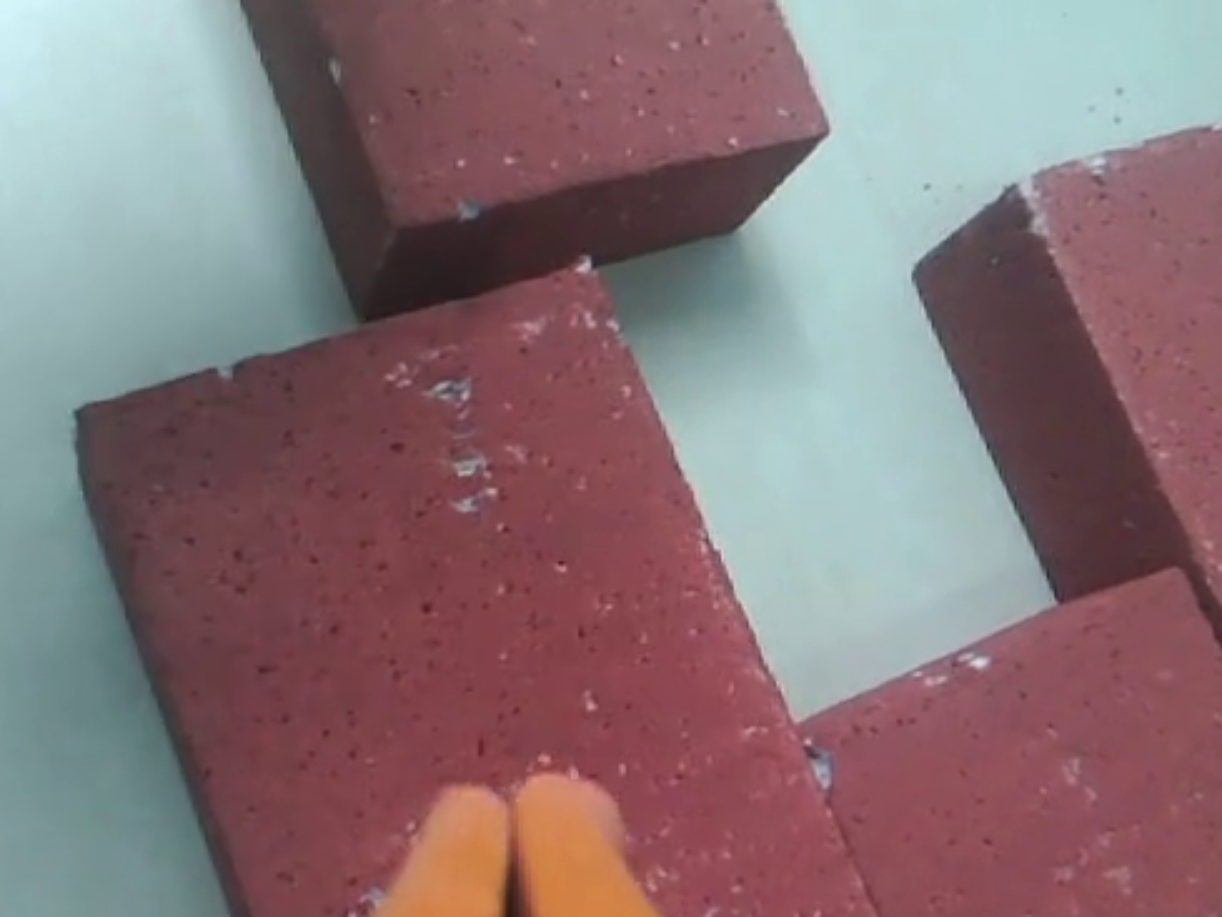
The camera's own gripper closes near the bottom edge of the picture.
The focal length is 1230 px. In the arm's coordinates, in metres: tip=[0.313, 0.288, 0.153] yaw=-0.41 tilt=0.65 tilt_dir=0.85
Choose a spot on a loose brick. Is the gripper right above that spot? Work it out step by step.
Loose brick: at (527, 113)
Going straight down, the gripper lands at: (361, 870)
Gap right in the picture ≈ 0.030 m
Gap up in the picture ≈ 0.168 m
Picture right, in the arm's axes = (cos(yaw), sin(yaw)) = (cos(-0.41), sin(-0.41)) = (0.917, -0.399)
Picture up, in the arm's axes = (-sin(yaw), cos(yaw)) = (0.399, 0.917)
Move = gap right * picture right + gap up * picture up = 0.030 * (0.917, -0.399) + 0.168 * (0.399, 0.917) = (0.095, 0.142) m
Target = tip + move = (0.313, 0.288) + (0.095, 0.142) = (0.408, 0.430) m
Distance to move = sqrt(0.095^2 + 0.142^2) = 0.171 m
Lined up (within 0.02 m)? 0.171 >= 0.02, so no
